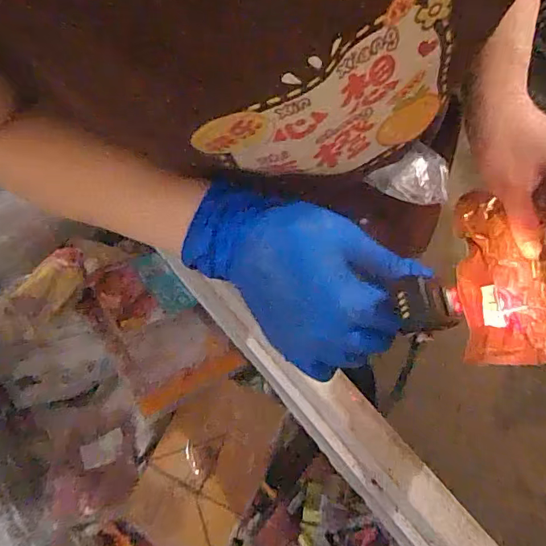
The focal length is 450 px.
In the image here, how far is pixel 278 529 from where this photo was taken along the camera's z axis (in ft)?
2.448

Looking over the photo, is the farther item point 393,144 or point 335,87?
point 393,144

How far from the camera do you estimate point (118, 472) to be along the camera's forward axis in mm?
702

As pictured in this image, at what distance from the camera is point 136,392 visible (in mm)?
707

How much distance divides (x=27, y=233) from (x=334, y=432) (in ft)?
1.849

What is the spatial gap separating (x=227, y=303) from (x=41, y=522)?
421 mm

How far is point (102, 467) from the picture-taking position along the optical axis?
0.676m

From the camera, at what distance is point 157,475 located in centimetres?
71.9

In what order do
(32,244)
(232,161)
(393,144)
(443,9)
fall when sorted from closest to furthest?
(443,9), (232,161), (393,144), (32,244)

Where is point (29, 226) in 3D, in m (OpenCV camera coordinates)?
(-0.382, -0.072, 0.709)

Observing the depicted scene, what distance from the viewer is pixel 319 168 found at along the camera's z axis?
10.89 inches

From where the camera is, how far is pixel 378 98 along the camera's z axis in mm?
238

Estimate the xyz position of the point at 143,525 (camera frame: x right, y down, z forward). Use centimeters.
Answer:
(-20.3, 39.4, 70.7)

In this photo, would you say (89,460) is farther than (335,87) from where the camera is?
Yes

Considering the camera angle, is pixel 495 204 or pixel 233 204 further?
pixel 495 204

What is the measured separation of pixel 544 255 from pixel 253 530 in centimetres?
65.8

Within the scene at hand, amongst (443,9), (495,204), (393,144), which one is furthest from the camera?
(495,204)

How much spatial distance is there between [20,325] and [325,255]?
604 millimetres

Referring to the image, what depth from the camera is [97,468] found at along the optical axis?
67.3 cm

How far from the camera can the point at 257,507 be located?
0.772 metres

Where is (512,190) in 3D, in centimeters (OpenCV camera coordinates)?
(17.6, -6.1, 33.2)

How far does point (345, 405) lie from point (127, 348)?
1.264 ft

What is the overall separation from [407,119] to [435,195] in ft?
0.313
